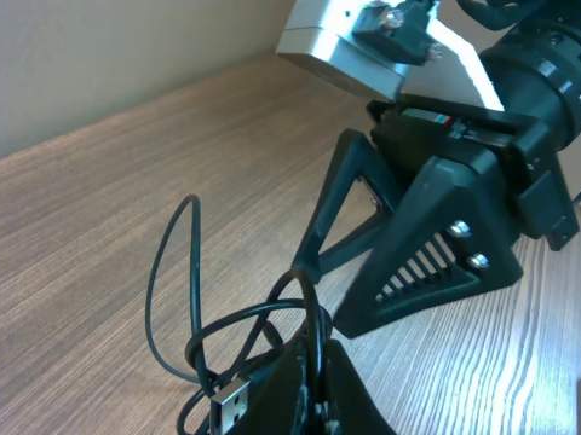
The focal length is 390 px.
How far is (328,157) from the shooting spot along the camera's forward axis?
0.64 m

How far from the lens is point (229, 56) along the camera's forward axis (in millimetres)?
727

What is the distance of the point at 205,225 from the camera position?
47.7 cm

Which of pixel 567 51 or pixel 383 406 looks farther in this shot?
pixel 383 406

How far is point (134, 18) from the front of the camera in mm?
510

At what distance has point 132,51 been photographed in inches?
21.19

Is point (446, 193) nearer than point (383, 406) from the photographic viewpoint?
Yes

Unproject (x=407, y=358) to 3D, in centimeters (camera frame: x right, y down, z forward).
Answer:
(13.2, 15.9, 43.2)

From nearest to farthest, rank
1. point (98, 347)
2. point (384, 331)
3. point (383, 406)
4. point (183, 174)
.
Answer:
1. point (98, 347)
2. point (383, 406)
3. point (384, 331)
4. point (183, 174)

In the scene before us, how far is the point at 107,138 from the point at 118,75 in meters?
0.09

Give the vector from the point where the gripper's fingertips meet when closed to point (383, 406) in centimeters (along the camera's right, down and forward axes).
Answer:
(8.8, 15.7, 29.3)

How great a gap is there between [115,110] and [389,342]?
0.48 m

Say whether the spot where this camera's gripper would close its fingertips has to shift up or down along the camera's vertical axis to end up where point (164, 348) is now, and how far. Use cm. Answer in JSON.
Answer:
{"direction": "down", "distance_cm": 8.7}

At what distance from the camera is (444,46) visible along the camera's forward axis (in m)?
0.13

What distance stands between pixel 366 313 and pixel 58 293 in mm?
330

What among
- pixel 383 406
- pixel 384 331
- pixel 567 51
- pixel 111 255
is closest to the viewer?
pixel 567 51

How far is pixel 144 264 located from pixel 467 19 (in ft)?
2.44

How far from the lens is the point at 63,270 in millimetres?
393

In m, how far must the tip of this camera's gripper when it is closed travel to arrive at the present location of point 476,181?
0.09

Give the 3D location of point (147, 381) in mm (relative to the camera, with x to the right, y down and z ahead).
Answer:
(-123, 142, 347)

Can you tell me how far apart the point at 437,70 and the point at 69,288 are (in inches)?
14.76

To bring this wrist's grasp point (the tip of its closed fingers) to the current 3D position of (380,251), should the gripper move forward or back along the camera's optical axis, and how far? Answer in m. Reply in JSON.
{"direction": "forward", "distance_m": 0.055}

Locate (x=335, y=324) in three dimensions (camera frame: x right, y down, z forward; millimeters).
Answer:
(19, 44, 160)

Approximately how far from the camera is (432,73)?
14.9 cm

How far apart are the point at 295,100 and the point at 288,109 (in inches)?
1.45

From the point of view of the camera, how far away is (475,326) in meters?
0.49

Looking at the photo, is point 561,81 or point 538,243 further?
point 538,243
